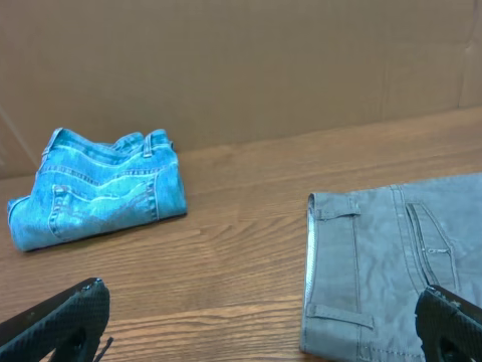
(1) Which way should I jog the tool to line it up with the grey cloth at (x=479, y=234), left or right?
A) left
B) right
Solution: B)
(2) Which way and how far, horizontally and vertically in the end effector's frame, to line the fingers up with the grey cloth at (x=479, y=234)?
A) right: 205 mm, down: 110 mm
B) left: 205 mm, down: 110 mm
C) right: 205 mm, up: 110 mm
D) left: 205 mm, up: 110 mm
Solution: A)
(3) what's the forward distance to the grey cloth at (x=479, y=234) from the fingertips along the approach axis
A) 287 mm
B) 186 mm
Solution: B)
